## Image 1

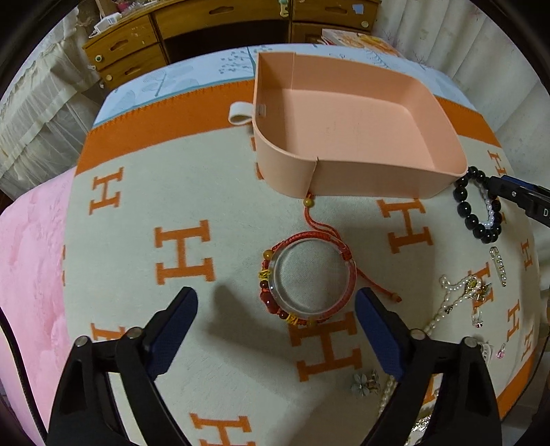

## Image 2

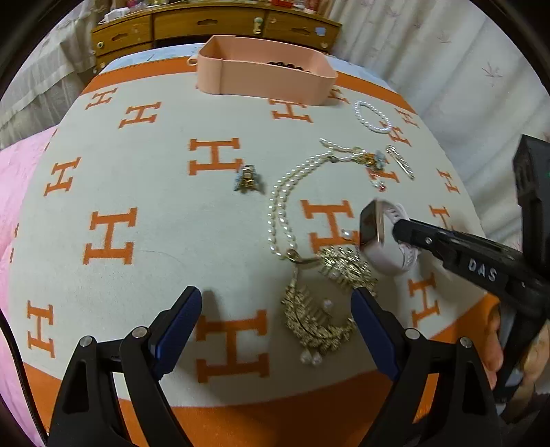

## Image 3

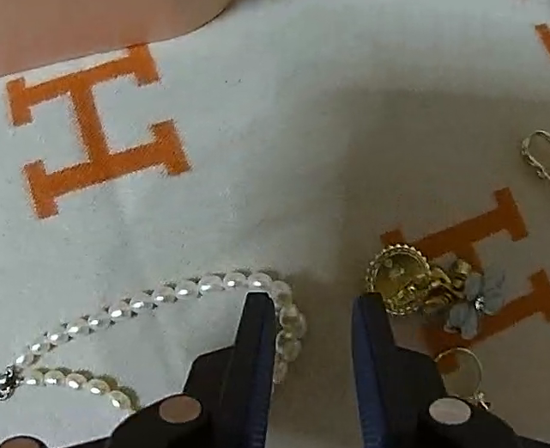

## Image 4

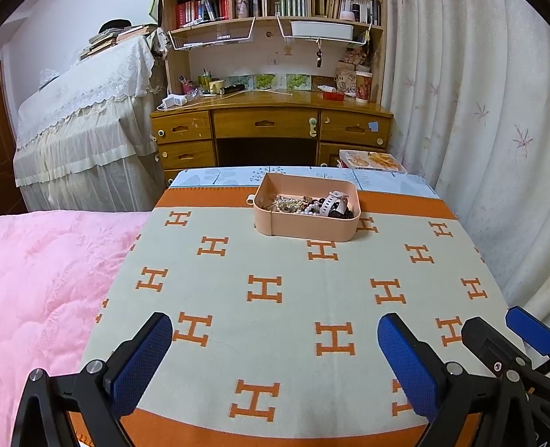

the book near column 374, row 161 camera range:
35.2 inches
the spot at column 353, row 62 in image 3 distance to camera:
6.0 inches
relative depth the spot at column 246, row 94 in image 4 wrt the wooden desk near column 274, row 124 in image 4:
6.8 inches
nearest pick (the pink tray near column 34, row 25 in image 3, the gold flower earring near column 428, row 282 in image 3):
the pink tray
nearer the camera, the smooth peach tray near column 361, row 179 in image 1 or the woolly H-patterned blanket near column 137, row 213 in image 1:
the smooth peach tray
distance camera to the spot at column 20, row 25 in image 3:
4.6 inches
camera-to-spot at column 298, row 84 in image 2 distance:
8.0 inches
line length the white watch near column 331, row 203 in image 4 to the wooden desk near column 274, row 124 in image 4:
31.8 inches
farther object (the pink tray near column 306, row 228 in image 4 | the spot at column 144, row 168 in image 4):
the spot at column 144, row 168 in image 4
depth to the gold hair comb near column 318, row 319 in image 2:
5.1 inches
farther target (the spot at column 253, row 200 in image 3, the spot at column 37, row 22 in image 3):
the spot at column 253, row 200 in image 3
